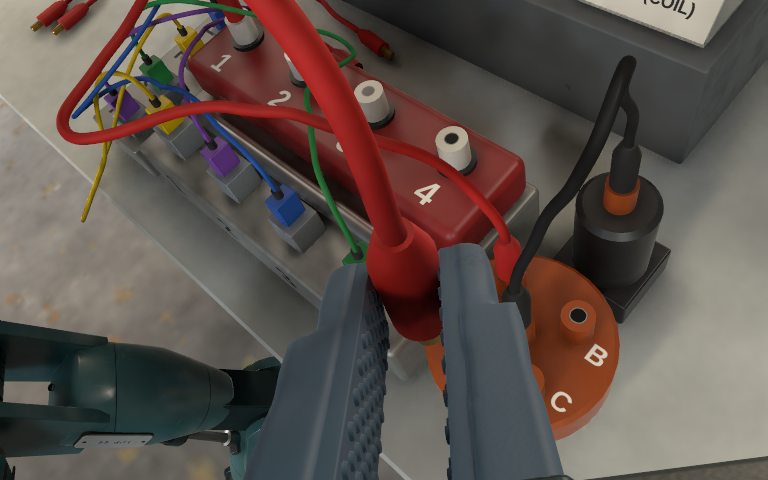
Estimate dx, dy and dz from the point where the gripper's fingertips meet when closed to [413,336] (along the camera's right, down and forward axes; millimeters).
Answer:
(0, 12, 7)

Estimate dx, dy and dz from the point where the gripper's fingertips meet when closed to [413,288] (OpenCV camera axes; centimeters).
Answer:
(-0.1, -0.2, -1.6)

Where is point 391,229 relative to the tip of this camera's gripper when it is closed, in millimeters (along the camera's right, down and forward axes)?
(-5, -14, -27)

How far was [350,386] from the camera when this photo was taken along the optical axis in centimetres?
10.7

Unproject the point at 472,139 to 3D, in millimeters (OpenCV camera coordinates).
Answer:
(64, -72, 460)

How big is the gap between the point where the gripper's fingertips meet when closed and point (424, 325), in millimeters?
9

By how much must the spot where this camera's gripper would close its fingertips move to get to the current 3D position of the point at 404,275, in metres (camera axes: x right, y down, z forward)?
(-0.003, -0.005, -0.019)

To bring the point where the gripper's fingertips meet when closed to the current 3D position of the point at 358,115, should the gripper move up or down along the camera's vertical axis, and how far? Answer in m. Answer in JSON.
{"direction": "up", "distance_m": 0.033}

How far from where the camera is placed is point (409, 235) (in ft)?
0.428

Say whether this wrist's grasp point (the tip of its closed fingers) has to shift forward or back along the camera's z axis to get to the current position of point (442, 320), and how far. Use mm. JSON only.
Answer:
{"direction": "back", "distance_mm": 33}

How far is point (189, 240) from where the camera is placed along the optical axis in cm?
60.5

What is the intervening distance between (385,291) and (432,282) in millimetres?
10

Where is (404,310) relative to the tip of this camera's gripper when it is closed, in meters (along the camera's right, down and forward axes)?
(-0.002, 0.004, -0.007)

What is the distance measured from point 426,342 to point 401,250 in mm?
51

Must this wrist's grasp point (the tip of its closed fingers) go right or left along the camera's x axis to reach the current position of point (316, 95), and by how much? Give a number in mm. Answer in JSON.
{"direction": "left", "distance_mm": 18}

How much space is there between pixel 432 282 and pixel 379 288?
0.46 inches

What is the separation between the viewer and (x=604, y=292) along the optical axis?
18.12 inches

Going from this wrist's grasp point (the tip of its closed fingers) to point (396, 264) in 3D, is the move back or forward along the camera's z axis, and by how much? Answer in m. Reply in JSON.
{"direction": "back", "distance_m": 0.021}

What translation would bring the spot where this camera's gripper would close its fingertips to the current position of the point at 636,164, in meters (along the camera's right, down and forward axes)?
(0.136, -0.055, 0.211)

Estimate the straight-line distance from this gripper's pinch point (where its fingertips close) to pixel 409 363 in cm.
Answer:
32.4
